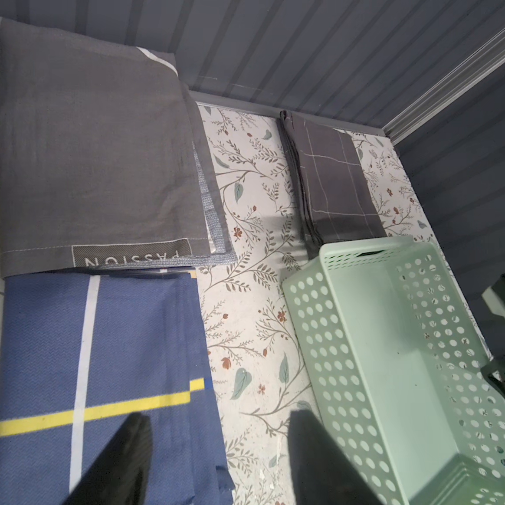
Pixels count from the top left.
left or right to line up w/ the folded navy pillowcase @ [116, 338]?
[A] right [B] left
[B]
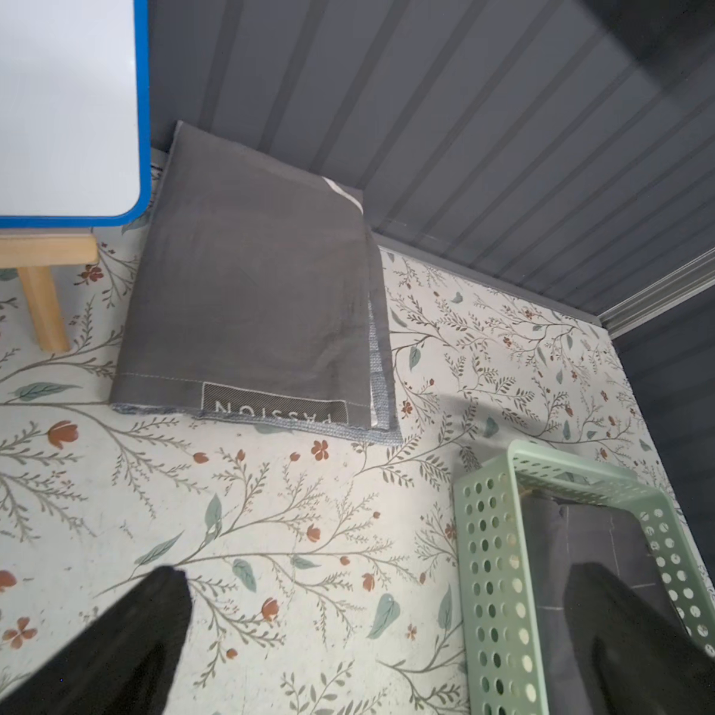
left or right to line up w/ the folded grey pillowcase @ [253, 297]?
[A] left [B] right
[A]
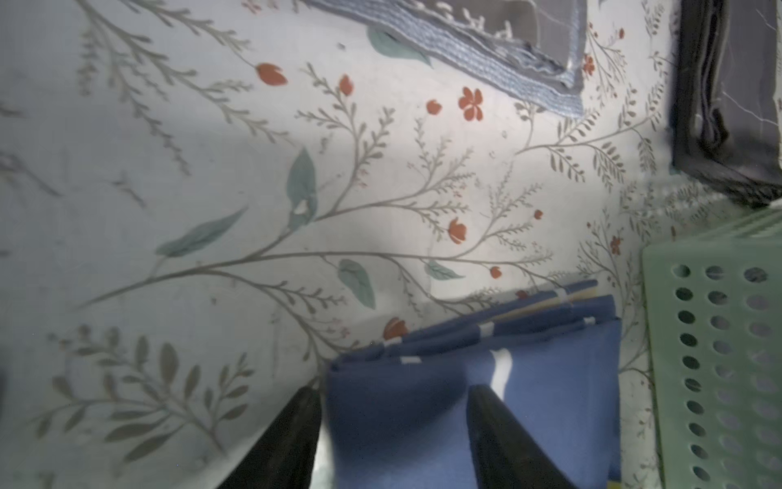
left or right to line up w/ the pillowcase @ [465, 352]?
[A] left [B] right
[B]
